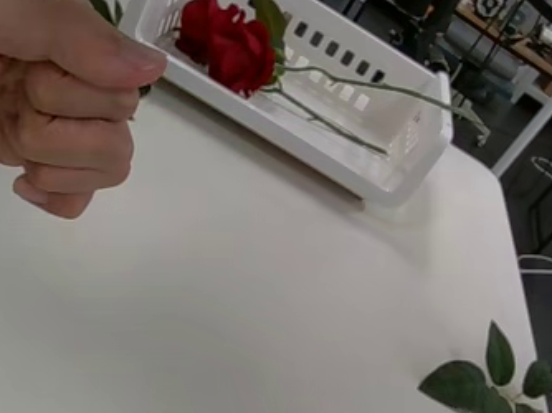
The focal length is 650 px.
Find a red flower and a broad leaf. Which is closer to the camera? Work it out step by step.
Red flower: at (242, 56), depth ≈ 75.8 cm
Broad leaf: at (499, 360), depth ≈ 61.7 cm
Depths: 61.7 < 75.8
Answer: broad leaf
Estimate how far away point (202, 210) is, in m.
0.581
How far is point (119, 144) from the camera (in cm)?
26.0
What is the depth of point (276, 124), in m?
0.694
